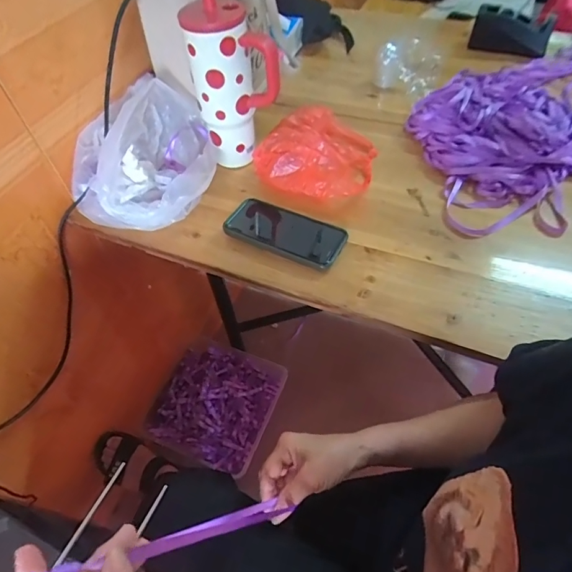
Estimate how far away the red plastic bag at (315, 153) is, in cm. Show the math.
Opposite edges: (253, 153), (377, 153)
Actual size ≈ 19.4 cm
Apparent size = 377 - 253 = 124 px
Focal length ≈ 410 px
Depth = focal length * actual size / apparent size = 410 * 19.4 / 124 = 64.1 cm
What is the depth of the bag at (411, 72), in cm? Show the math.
Opposite edges: (375, 67), (439, 67)
Actual size ≈ 11.8 cm
Apparent size = 439 - 375 = 64 px
Depth = focal length * actual size / apparent size = 410 * 11.8 / 64 = 75.6 cm
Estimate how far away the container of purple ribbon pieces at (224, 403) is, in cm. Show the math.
Opposite edges: (237, 350), (188, 464)
Actual size ≈ 32.7 cm
Apparent size = sqrt((237 - 188)^2 + (464 - 350)^2) = 124 px
Depth = focal length * actual size / apparent size = 410 * 32.7 / 124 = 108.1 cm
